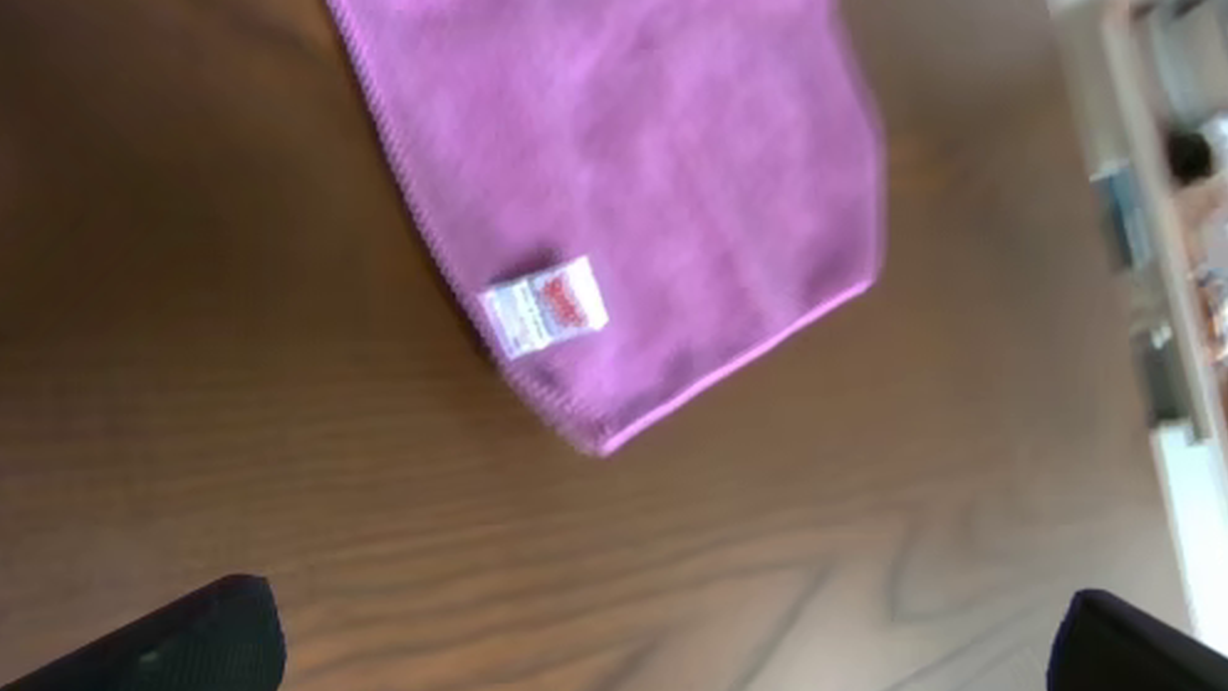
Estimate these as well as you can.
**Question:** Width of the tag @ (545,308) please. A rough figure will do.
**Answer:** Roughly 2 cm

